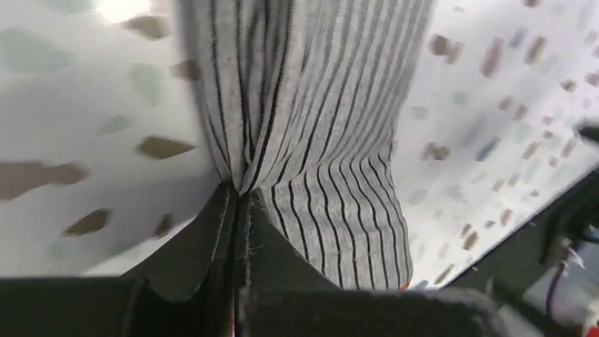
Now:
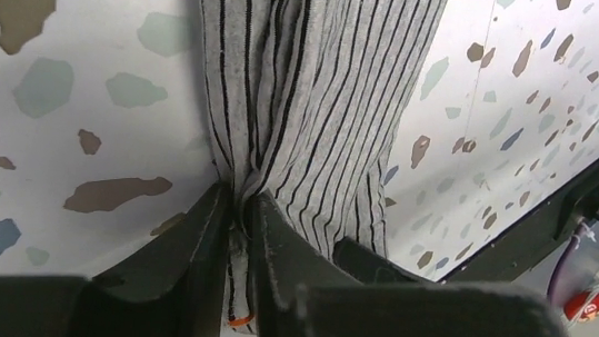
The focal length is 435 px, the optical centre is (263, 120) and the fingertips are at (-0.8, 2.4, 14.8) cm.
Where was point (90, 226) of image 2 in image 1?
out of view
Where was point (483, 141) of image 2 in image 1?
[456, 149]
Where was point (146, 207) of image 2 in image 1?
[56, 199]
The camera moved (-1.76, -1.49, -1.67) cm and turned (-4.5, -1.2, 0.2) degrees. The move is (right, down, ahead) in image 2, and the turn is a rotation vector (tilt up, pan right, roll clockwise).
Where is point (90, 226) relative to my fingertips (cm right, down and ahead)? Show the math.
Match in image 1: out of view, so can't triangulate
Depth by eye ≈ 12.9 cm
Right of the camera = (x − centre x) × depth ÷ focal length = (90 − 263) × 12.9 ÷ 435 = -5.1 cm
Down from the camera = (y − centre y) × depth ÷ focal length = (226 − 120) × 12.9 ÷ 435 = 3.1 cm
From the fingertips = (right, down, depth) − fingertips = (-5.1, 3.1, 12.9) − (-0.8, 2.4, 14.8) = (-4.3, 0.7, -1.9) cm
Would closing now pinch that exact spot? maybe
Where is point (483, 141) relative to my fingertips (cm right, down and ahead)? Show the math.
Match in image 1: (456, 149)
Lens distortion: small
With the camera's turn undone = (456, 149) rotated by (4.5, 1.2, -0.2) degrees = (467, 114)
Shift in y = 114 − 141 = -27 px
Pixels from centre = 114 − 120 = -6 px
Depth = (focal length × move down − pixels from centre × move ahead) ÷ shift = (435 × (-1.49) − (-6) × (-1.67)) ÷ (-27) = (-648.15 − 10.02) ÷ (-27) = -658.17 ÷ (-27) = 24.4 cm
Right of the camera ≈ 12.5 cm
Down from the camera ≈ 1.2 cm
From the fingertips = (right, down, depth) − fingertips = (12.5, 1.2, 24.4) − (-0.8, 2.4, 14.8) = (13.3, -1.2, 9.6) cm
Would closing now pinch that exact spot? no
